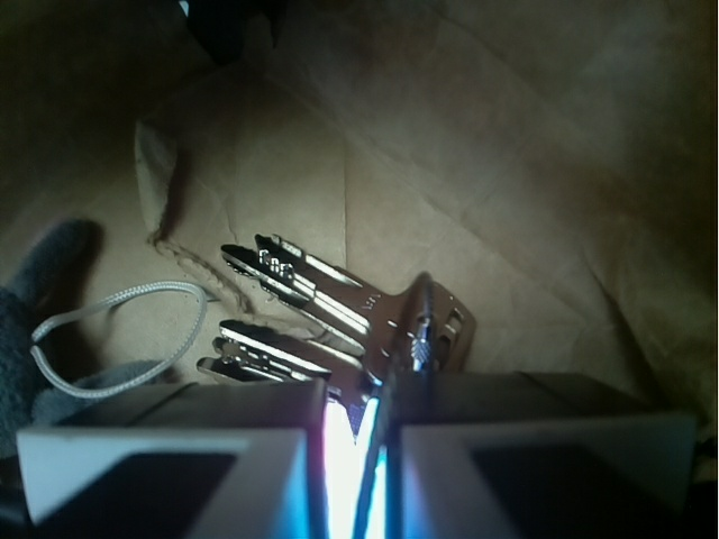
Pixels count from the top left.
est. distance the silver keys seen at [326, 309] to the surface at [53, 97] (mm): 93
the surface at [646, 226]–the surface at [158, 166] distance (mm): 103
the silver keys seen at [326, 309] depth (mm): 84
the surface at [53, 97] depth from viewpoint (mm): 92
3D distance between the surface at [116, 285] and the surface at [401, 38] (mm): 91
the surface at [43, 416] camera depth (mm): 68
